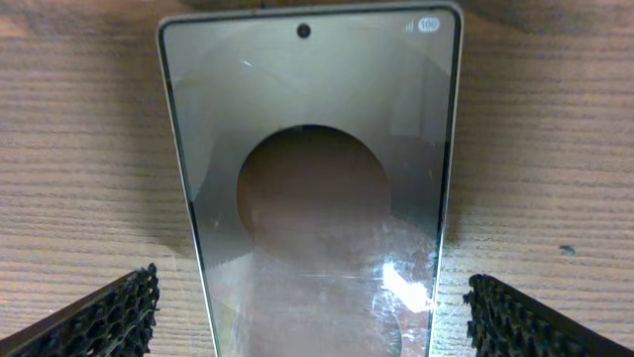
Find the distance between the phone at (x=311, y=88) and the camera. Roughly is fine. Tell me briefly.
About 9 cm.
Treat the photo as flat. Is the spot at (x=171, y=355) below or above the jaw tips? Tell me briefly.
The spot at (x=171, y=355) appears below the jaw tips in the photo.
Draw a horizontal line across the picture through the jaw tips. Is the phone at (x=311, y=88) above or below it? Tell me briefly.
In the picture, the phone at (x=311, y=88) is above the jaw tips.
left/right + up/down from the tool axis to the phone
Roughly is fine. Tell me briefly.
Correction is 0 cm to the left and 5 cm up.
